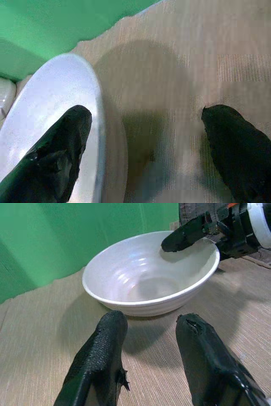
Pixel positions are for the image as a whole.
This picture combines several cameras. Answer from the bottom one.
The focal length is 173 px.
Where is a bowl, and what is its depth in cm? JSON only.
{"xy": [144, 283], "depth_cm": 27.6}
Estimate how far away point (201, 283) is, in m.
0.166
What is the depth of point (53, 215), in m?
0.294
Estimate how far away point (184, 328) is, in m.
0.088
